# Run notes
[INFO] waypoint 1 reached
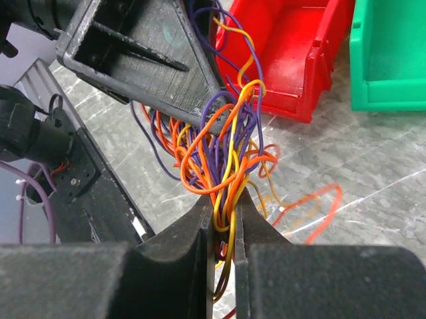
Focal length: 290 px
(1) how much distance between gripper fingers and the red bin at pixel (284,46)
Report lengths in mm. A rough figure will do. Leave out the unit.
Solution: 286
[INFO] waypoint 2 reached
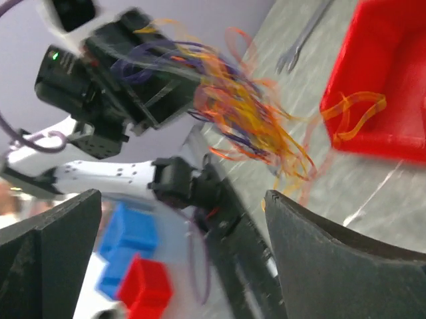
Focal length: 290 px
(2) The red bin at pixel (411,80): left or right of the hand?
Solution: right
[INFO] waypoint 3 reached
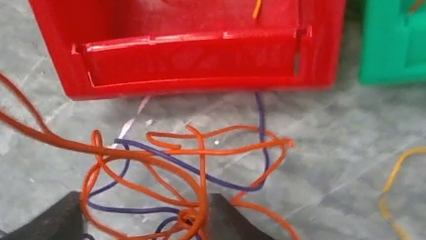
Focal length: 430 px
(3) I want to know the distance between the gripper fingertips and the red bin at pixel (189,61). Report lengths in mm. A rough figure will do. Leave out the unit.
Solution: 67
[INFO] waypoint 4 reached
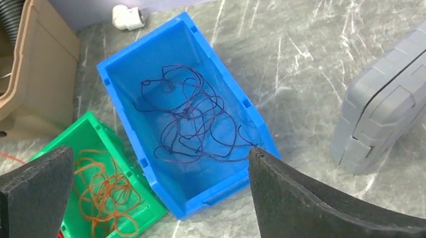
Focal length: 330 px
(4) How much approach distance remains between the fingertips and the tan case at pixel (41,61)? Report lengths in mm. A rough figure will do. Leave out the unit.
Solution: 302
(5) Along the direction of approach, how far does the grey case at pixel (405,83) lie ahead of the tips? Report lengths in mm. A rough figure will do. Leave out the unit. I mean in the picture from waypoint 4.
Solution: 105
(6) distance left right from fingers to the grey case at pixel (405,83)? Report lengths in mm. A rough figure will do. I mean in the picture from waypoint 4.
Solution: right by 194
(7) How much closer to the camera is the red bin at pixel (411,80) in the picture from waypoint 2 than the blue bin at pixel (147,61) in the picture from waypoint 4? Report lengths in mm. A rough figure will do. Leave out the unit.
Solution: 179
